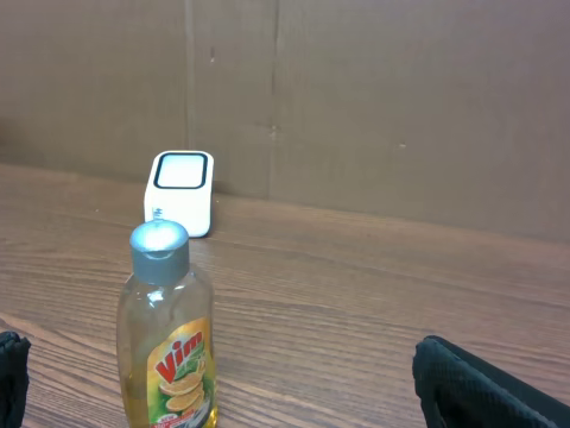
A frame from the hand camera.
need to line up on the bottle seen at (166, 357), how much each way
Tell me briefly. Move 3.7 centimeters left and 9.5 centimeters down to align with the bottle seen at (166, 357).
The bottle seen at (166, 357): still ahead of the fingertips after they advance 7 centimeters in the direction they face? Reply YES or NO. YES.
